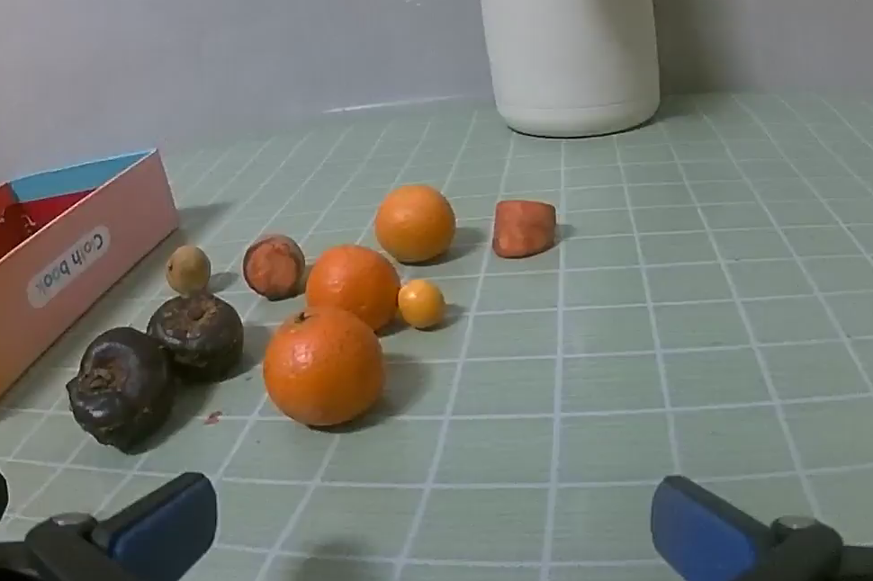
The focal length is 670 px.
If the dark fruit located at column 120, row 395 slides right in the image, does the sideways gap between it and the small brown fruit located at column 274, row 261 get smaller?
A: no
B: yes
B: yes

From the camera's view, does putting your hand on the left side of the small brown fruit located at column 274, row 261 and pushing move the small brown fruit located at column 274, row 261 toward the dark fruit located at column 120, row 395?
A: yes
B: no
B: no

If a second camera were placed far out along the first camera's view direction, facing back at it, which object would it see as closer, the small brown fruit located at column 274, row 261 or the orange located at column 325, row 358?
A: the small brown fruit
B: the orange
A: the small brown fruit

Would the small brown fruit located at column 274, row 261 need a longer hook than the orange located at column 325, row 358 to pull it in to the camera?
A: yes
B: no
A: yes

